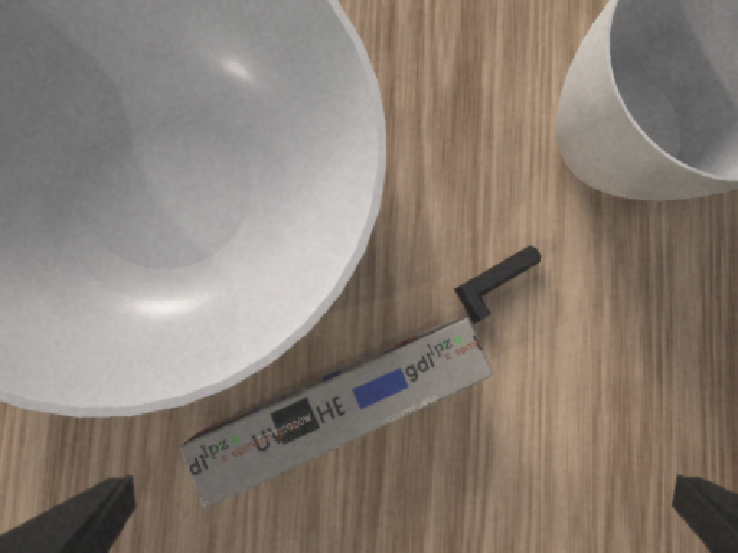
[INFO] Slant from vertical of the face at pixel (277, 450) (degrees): 90
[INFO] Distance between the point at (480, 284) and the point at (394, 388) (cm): 6.4
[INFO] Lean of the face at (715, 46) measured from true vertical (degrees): 13
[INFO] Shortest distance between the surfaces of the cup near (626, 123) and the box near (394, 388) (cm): 7.9
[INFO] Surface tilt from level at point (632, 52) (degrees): 70
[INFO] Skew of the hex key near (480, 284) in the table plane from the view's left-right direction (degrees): 30
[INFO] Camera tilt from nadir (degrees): 8
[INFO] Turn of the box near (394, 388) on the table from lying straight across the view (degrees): 23
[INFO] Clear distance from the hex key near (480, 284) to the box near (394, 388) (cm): 0.8
